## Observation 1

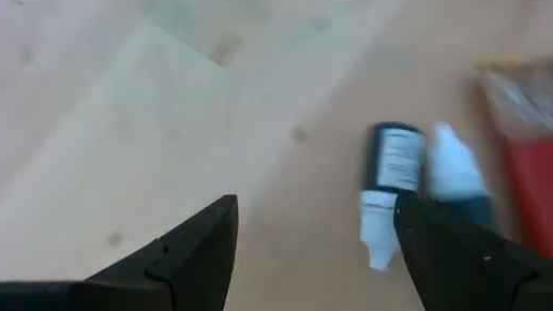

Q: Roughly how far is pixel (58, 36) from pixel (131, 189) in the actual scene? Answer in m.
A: Best guess: 0.088m.
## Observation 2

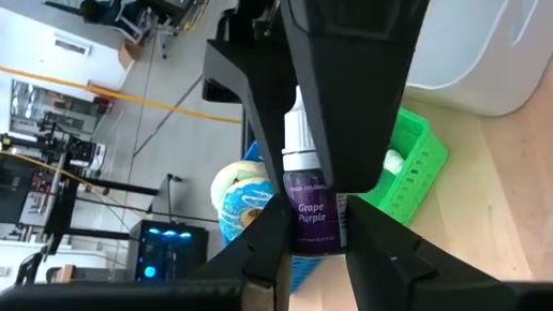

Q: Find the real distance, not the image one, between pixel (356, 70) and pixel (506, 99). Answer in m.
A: About 0.189m apart.
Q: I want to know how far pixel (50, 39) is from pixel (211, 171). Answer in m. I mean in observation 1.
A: ~0.108m
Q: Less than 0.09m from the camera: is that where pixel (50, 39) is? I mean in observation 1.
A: No
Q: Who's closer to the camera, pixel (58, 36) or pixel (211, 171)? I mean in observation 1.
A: Pixel (211, 171).
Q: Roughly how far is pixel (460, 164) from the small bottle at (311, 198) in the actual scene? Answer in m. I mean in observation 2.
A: Looks like 0.208m.
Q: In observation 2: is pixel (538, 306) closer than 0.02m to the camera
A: No
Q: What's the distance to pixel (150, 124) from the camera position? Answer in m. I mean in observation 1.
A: I'd say 0.153m.
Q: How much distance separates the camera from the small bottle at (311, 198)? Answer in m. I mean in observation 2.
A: Approximately 0.093m.
